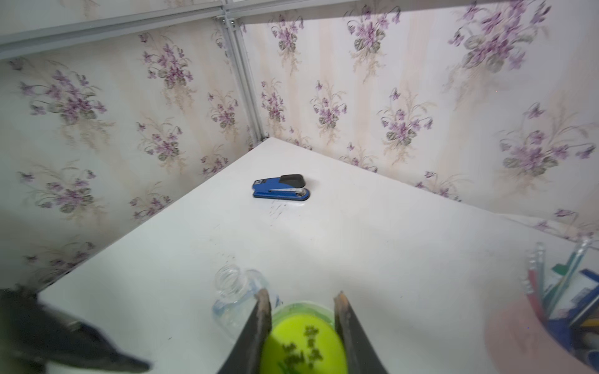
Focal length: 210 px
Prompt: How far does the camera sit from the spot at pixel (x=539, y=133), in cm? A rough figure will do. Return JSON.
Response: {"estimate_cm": 38}

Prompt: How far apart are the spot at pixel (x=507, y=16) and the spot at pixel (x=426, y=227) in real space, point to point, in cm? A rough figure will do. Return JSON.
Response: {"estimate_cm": 36}

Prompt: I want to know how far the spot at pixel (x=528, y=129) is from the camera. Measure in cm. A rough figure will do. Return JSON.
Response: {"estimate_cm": 39}

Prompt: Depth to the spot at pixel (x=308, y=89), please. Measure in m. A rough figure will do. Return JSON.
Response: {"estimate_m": 0.62}

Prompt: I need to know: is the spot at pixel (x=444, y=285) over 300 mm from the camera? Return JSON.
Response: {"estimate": true}

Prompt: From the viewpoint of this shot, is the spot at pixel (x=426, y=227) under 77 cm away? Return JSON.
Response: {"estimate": true}

